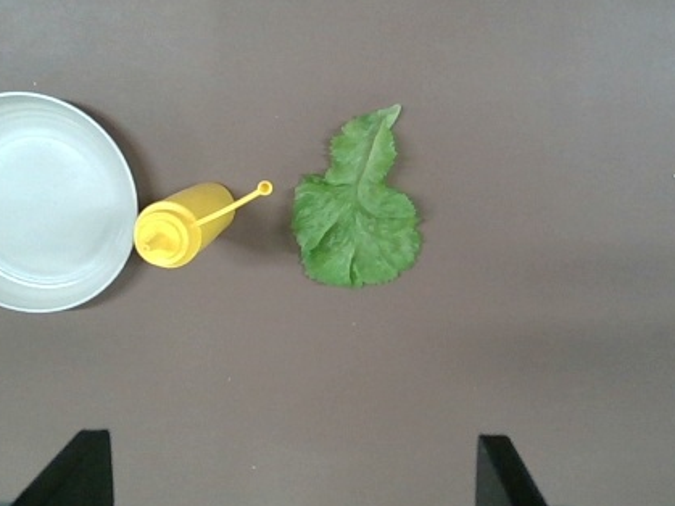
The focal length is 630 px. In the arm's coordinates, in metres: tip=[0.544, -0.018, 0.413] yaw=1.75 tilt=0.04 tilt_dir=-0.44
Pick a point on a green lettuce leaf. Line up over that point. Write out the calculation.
Green lettuce leaf: at (356, 226)
Going straight down, the gripper lands at: (335, 222)
Gap right in the picture ≈ 0.020 m
Gap up in the picture ≈ -0.005 m
Picture right, in the arm's axes = (cos(yaw), sin(yaw)) = (cos(1.75), sin(1.75)) = (-0.178, 0.984)
Picture up, in the arm's axes = (-sin(yaw), cos(yaw)) = (-0.984, -0.178)
Move = gap right · picture right + gap up · picture up = 0.020 · (-0.178, 0.984) + (-0.005) · (-0.984, -0.178) = (0.001, 0.021) m
New position = tip + move = (0.544, -0.018) + (0.001, 0.021) = (0.545, 0.003) m
Length of the move = √(0.001² + 0.021²) = 0.021 m
Already lined up (within 0.02 m)? 0.021 ≥ 0.02, so no
